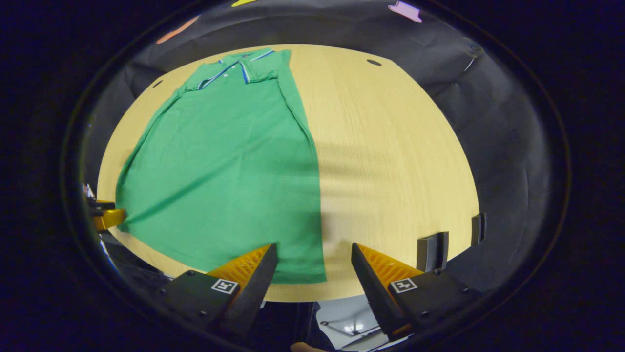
(1) Looking at this photo, would you say pixel (384, 280) is nearer to the camera than pixel (279, 269)? (Y/N)
Solution: Y.
(2) between pixel (295, 291) and pixel (404, 189) which is further from camera
Solution: pixel (404, 189)
(3) I wonder if pixel (215, 187) is further away from the camera than pixel (238, 285). (Y/N)
Solution: Y.
(4) distance camera pixel (312, 229)
Use centimetres. Leave out the unit.
Solution: 15.8
(5) Checking: how far is pixel (215, 187) from pixel (295, 291)? Use centimetres. Leave out the unit.
Solution: 16.4
(6) Pixel (279, 269) and pixel (238, 285): distance? Use centimetres. Leave out the unit.
Solution: 8.3
